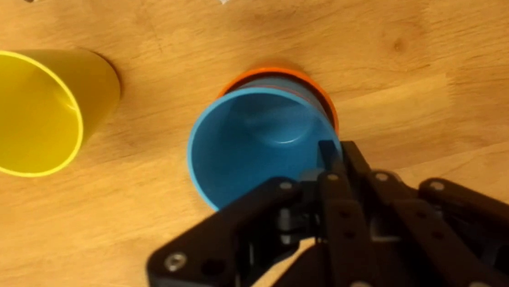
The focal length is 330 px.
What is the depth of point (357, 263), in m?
0.076
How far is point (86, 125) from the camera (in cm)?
20.3
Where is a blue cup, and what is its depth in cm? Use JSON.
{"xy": [258, 132], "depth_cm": 25.1}
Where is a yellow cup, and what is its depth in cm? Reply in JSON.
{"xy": [49, 87], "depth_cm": 26.7}
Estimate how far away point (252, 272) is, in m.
0.105
